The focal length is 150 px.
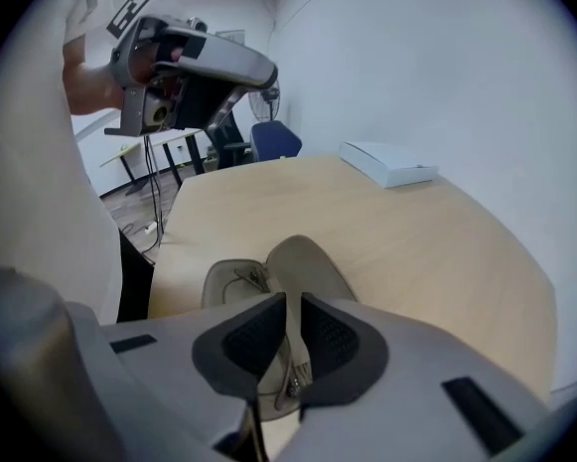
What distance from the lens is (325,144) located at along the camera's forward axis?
126.2 centimetres

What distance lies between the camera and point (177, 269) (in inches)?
8.24

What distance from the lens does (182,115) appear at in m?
0.119

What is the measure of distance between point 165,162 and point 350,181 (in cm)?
267.5

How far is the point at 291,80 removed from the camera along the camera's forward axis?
140.1 centimetres

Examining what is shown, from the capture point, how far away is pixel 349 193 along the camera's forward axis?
0.342m

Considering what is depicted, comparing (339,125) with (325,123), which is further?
(325,123)

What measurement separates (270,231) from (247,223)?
0.050 metres

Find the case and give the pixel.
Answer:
[310, 264]

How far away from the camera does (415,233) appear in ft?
0.801

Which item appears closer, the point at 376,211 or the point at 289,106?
the point at 376,211

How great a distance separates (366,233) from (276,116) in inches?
113.04

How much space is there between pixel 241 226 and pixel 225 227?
0.102ft

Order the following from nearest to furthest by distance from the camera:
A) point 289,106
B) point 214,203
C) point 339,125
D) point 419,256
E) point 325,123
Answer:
point 419,256 → point 214,203 → point 339,125 → point 325,123 → point 289,106

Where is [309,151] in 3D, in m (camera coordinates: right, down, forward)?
(0.238, -0.929, 1.592)

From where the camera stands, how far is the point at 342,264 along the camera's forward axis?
213mm

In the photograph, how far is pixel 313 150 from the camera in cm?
149.7

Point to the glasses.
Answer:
(238,280)

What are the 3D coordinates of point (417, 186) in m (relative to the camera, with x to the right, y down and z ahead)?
(0.421, -0.141, 0.376)
